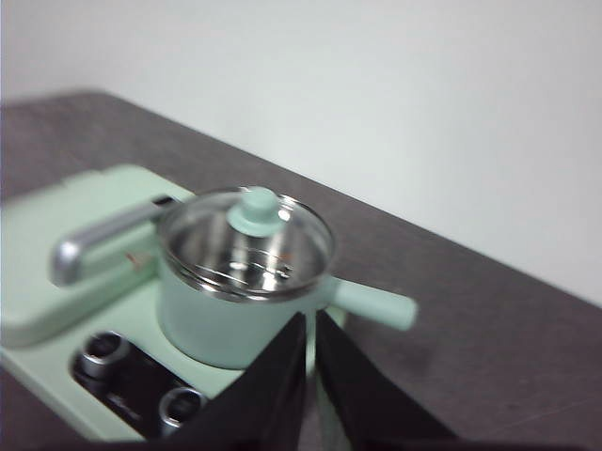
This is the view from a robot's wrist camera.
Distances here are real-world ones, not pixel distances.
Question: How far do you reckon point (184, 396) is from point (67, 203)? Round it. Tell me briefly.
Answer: Straight line: 27 cm.

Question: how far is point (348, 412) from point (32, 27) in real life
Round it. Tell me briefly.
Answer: 129 cm or so.

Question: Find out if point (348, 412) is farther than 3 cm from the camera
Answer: Yes.

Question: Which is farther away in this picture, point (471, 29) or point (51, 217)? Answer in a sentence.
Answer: Point (471, 29) is more distant.

